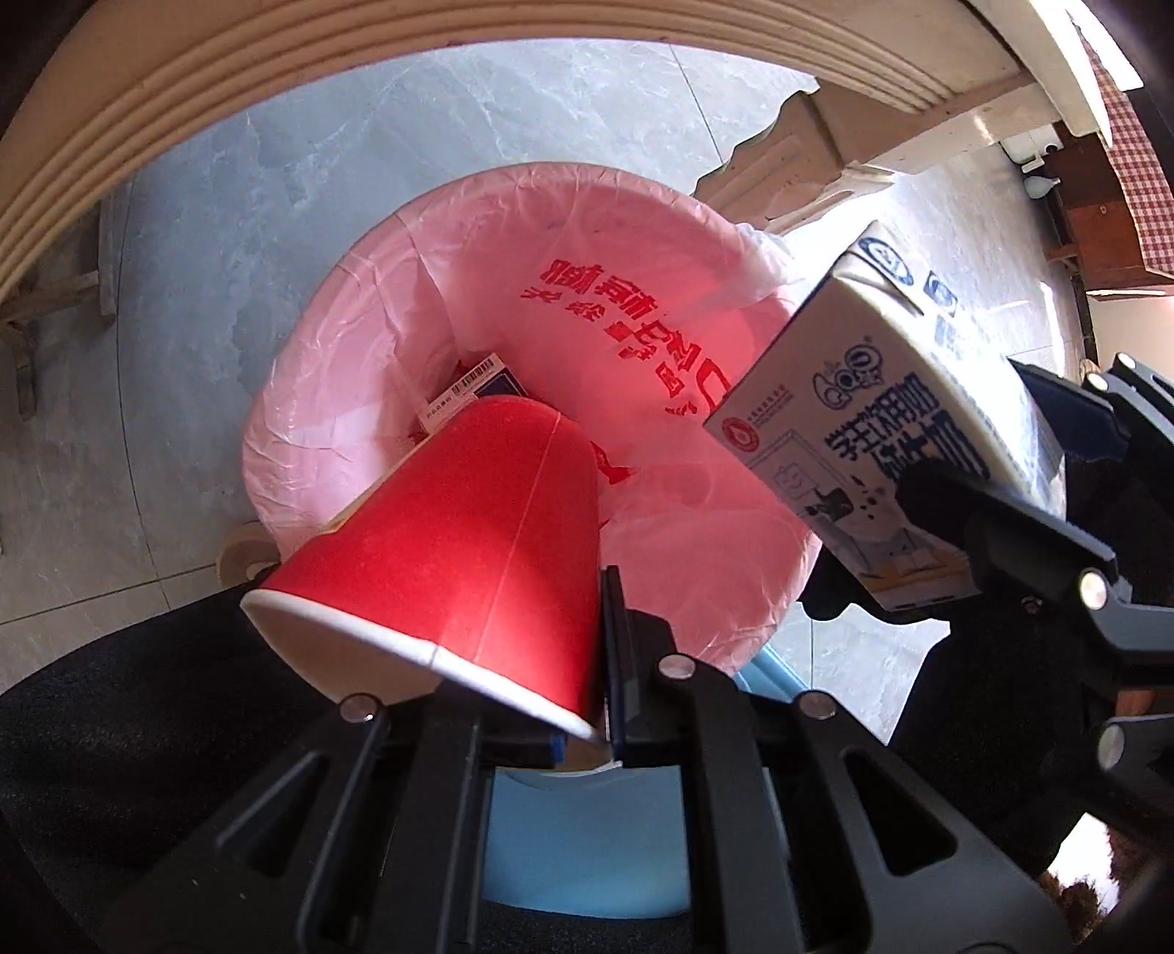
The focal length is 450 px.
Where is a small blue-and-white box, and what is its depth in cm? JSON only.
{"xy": [469, 386], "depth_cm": 34.2}
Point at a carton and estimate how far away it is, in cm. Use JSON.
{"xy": [880, 439], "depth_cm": 7.8}
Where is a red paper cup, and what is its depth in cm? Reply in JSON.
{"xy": [456, 557], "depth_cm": 7.7}
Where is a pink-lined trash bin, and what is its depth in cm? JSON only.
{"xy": [352, 352], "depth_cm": 17.1}
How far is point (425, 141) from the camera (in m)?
0.374
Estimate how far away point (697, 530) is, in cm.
27.4
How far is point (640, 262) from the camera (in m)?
0.221
